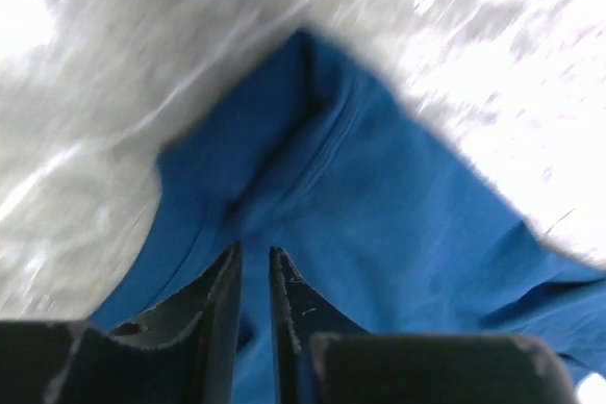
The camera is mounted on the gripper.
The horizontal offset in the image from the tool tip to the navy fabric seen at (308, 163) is 1.9 centimetres right.
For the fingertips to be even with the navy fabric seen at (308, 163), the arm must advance 2.3 centimetres.
